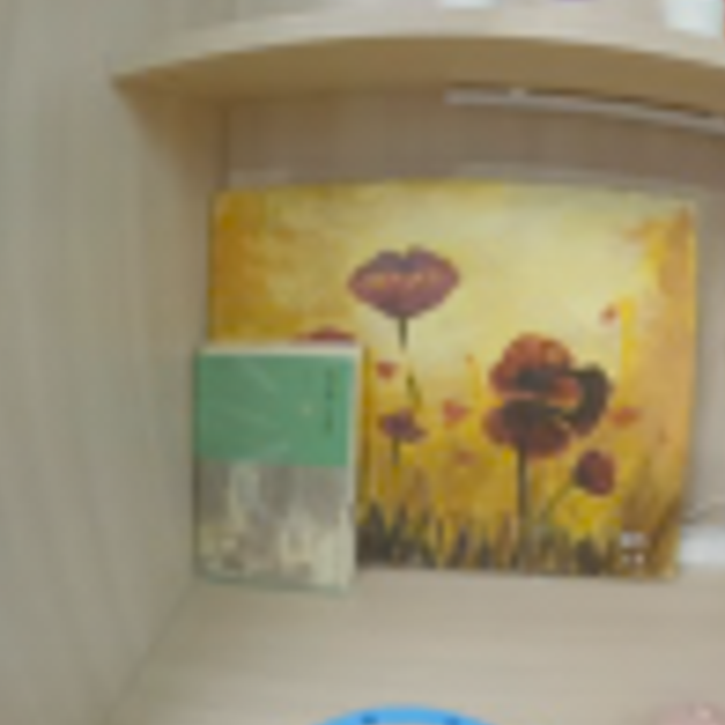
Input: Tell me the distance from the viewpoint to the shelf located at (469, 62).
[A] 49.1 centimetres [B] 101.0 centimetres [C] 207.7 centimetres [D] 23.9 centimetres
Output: A
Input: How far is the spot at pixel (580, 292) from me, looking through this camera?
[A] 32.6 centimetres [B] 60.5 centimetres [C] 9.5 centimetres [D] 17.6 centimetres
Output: B
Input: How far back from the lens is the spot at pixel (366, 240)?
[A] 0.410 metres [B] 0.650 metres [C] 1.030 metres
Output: B
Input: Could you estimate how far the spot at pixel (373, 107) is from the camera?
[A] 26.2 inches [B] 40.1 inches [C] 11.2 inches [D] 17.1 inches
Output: A
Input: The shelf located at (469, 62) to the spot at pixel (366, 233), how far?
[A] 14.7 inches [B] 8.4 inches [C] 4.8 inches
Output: B
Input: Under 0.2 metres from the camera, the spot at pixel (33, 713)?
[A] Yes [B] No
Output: B
